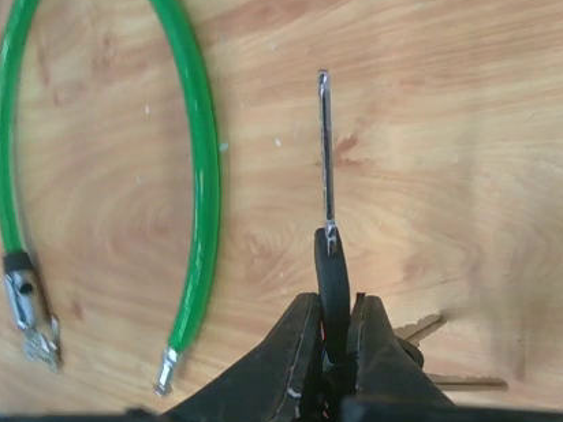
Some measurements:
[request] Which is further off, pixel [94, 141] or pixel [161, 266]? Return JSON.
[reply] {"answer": "pixel [94, 141]"}
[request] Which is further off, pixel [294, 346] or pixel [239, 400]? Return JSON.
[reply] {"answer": "pixel [294, 346]"}
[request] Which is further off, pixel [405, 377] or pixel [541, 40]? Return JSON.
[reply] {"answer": "pixel [541, 40]"}
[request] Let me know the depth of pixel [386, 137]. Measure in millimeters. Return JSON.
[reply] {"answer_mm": 210}
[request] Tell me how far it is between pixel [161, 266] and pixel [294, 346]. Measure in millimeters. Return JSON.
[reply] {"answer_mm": 234}
